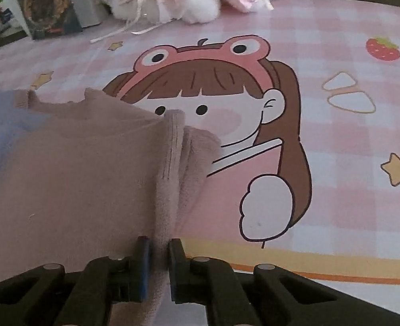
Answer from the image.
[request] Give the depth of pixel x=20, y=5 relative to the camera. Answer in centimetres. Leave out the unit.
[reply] 40.3
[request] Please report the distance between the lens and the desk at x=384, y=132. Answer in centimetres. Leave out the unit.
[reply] 18.6
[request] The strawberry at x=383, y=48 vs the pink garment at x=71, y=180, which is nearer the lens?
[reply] pink garment
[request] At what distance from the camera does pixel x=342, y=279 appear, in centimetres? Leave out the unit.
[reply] 14.1
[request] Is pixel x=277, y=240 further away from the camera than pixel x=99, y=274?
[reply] yes
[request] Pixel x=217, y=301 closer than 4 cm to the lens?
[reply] no
